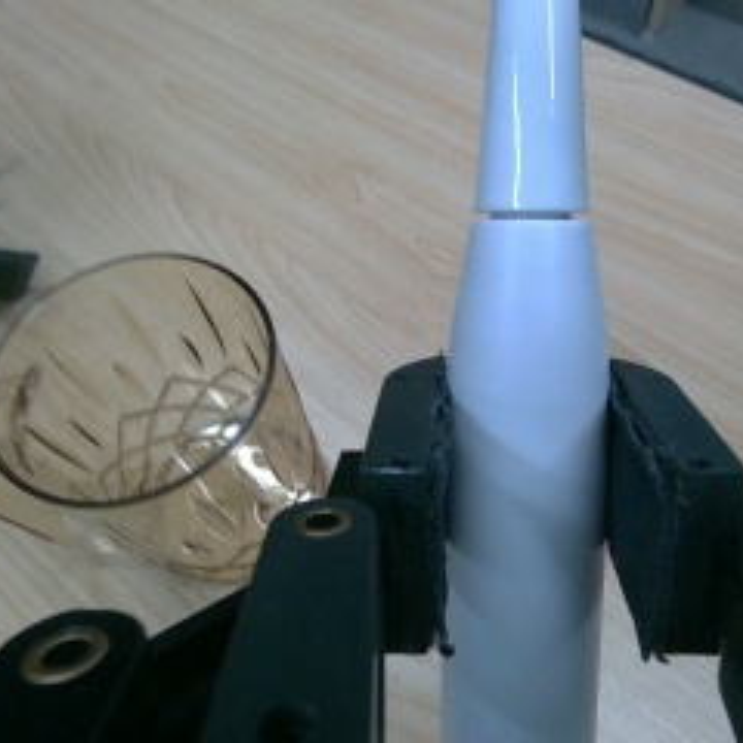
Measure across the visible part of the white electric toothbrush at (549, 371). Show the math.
True size ≈ 2.2 cm
Endpoints: (447, 370), (608, 372)
Apparent size = √((608 - 447)² + (372 - 370)²) = 161 px
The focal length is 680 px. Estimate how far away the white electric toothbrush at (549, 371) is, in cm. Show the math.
Distance from the camera = focal length · true size / apparent size = 680 · 2.2 / 161 = 9.3 cm
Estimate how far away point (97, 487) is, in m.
0.215
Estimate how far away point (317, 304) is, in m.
0.310
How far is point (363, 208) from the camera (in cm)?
34.1
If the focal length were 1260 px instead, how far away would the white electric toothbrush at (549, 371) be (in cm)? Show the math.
Distance from the camera = focal length · true size / apparent size = 1260 · 2.2 / 161 = 17.2 cm
